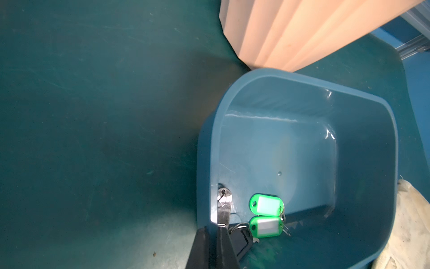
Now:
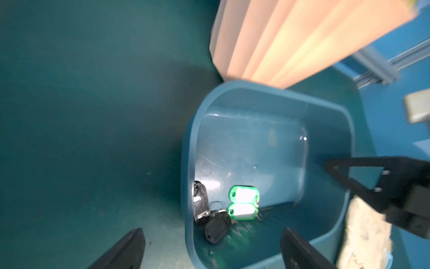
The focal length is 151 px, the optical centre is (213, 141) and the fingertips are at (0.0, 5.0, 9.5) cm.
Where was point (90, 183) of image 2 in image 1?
[81, 186]
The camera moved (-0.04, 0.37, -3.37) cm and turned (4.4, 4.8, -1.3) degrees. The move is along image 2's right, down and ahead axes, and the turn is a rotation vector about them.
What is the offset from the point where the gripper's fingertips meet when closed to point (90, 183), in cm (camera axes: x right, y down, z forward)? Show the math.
Same point in image 1: (81, 186)
Lens distortion: small
Corrected for the turn = (81, 186) rotated by (-4.4, -4.8, 1.3) degrees = (51, 200)
Parallax in x = 51 - 90 = -39 px
Pixels from centre = 51 - 213 = -162 px
Depth = (focal length * move right - pixels from centre * move ahead) / parallax = (151 * (-0.04) - (-162) * (-3.37)) / (-39) = (-6.04 - 545.94) / (-39) = -551.98 / (-39) = 14.2 cm
Right of the camera ≈ -11.6 cm
Down from the camera ≈ 3.7 cm
Offset = (right, down, depth) - fingertips = (-11.6, 3.7, 14.2) - (0.0, 5.0, 9.5) = (-11.6, -1.3, 4.7) cm
Is that point where the fingertips would close? no
